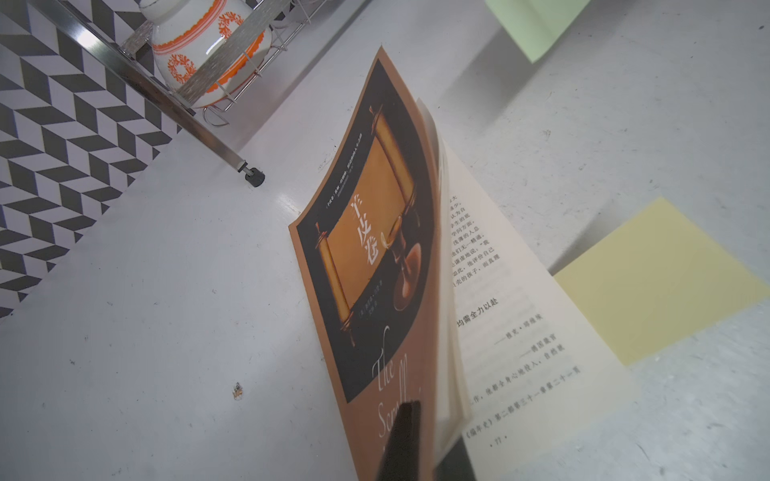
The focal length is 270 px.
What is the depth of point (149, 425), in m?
0.22
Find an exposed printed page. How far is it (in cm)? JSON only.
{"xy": [546, 378], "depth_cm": 13.9}
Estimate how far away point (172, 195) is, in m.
0.33
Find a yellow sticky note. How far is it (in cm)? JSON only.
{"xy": [656, 283], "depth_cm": 13.6}
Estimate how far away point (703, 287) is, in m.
0.13
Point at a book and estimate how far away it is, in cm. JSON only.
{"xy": [509, 331], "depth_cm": 15.2}
